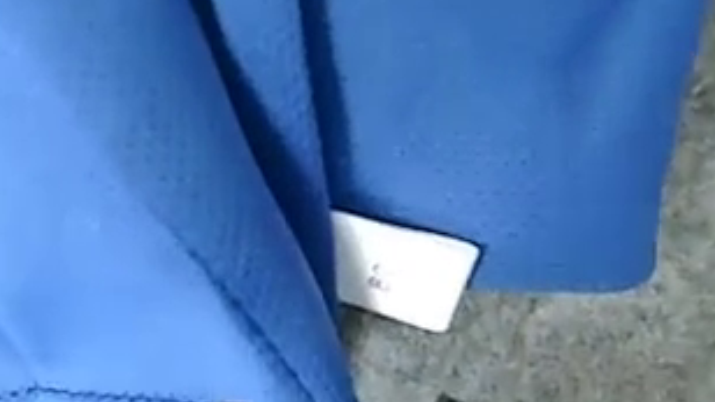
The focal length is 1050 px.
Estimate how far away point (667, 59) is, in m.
0.127
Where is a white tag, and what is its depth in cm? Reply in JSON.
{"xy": [405, 273], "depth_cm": 13.8}
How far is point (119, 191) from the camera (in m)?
0.133
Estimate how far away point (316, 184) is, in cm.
13.3
